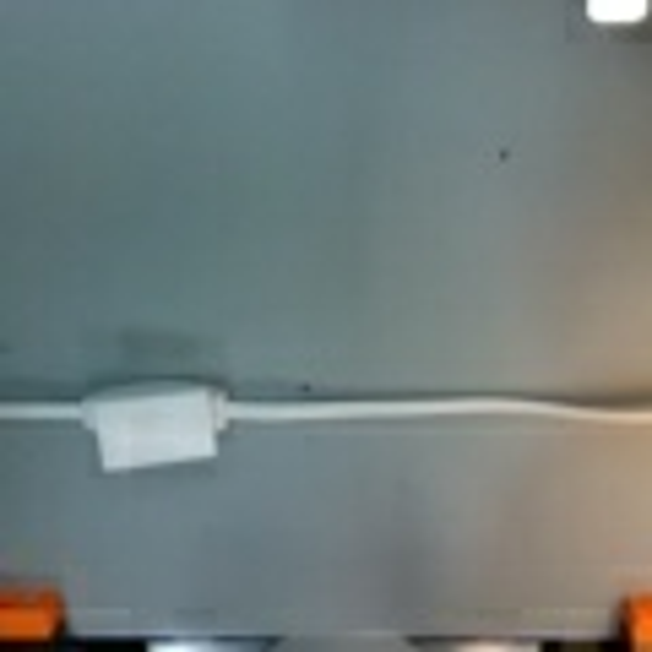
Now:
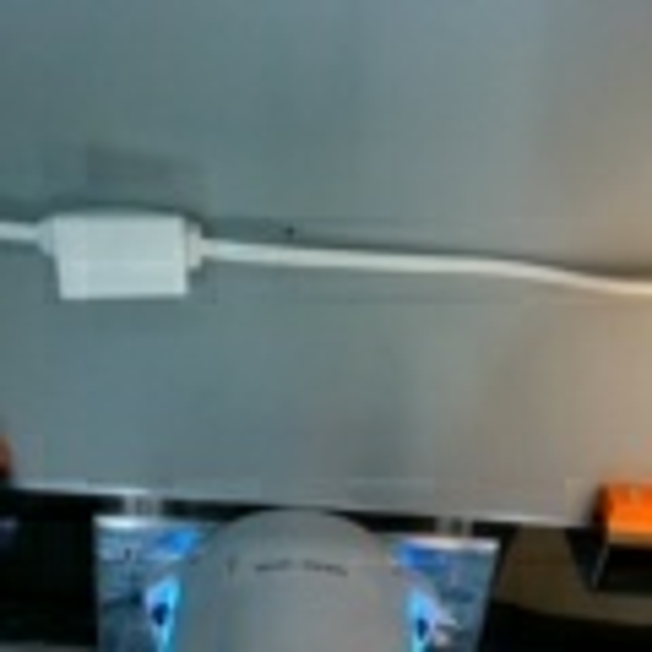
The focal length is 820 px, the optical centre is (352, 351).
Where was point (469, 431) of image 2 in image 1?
[491, 555]
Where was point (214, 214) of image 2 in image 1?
[237, 379]
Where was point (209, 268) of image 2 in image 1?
[235, 428]
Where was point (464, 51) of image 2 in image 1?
[448, 224]
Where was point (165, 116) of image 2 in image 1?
[188, 300]
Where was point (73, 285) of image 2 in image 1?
[115, 456]
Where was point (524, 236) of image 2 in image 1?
[521, 376]
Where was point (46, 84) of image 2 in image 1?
[83, 283]
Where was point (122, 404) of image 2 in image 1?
[163, 553]
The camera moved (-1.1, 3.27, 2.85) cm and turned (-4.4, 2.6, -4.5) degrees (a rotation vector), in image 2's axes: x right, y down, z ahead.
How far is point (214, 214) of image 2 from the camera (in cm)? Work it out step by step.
In image 1: (237, 379)
Lens distortion: small
Corrected for the turn = (237, 379) rotated by (4.4, -2.6, 4.5) degrees = (199, 305)
Disparity in y = 305 - 214 = 91 px
Pixels from centre = 305 - 351 = -46 px
Depth = (focal length × move down - pixels from centre × move ahead) / disparity = (820 × 3.27 - (-46) × 2.85) / 91 = (2681.4 - (-131.1)) / 91 = 2812.5 / 91 = 30.9 cm
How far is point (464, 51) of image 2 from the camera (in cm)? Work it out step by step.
In image 1: (448, 224)
Lens distortion: small
Corrected for the turn = (448, 224) rotated by (4.4, -2.6, 4.5) degrees = (424, 166)
Disparity in y = 166 - 51 = 115 px
Pixels from centre = 166 - 351 = -185 px
Depth = (focal length × move down - pixels from centre × move ahead) / disparity = (820 × 3.27 - (-185) × 2.85) / 115 = (2681.4 - (-527.25)) / 115 = 3208.65 / 115 = 27.9 cm
